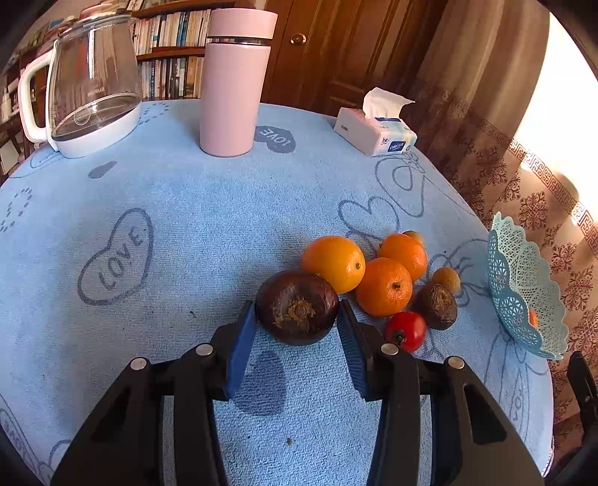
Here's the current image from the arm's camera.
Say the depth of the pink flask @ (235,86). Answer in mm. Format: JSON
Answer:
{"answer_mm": 170}
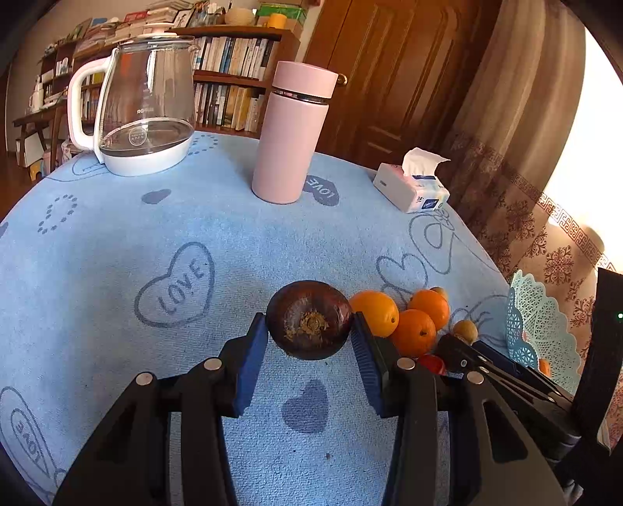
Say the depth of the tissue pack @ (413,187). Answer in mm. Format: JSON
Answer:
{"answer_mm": 339}
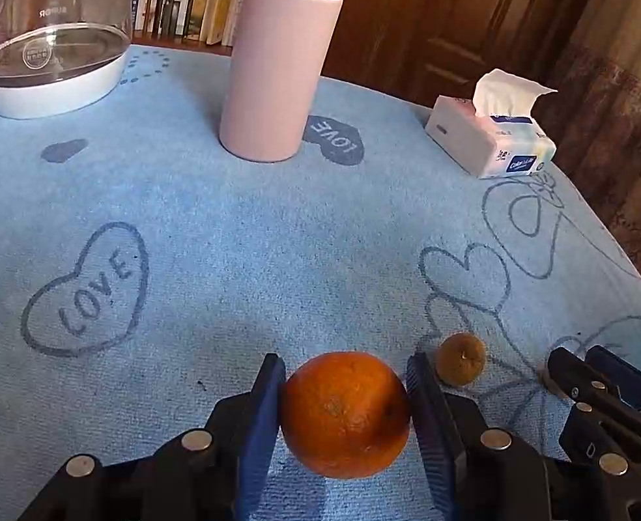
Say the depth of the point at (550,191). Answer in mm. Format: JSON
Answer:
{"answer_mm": 395}
